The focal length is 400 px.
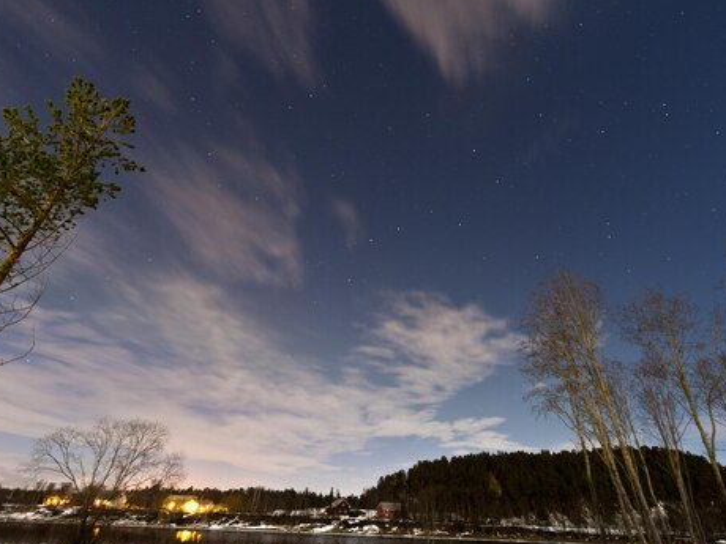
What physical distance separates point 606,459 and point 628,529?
2891 millimetres

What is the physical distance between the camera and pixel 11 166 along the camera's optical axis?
8242 millimetres

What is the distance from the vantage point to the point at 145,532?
158ft

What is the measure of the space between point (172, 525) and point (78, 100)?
88.1m

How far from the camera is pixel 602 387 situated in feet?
43.1

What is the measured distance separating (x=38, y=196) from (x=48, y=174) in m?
0.64

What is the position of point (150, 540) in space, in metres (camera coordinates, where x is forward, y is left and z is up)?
(33.80, 16.50, -21.37)

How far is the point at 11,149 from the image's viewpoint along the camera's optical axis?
8188 mm

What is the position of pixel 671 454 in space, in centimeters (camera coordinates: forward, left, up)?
(1429, -1199, -702)

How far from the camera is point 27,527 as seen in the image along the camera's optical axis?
44.7 m

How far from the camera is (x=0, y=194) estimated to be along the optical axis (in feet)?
27.0

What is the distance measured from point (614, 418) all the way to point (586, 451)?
2.07 meters

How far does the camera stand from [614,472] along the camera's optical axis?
1216 cm

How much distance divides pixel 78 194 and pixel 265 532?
8245cm

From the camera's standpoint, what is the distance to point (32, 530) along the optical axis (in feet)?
131

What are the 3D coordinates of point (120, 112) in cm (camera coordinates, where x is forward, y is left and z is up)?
(958, 544, 368)

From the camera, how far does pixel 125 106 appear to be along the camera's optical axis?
9.56 metres
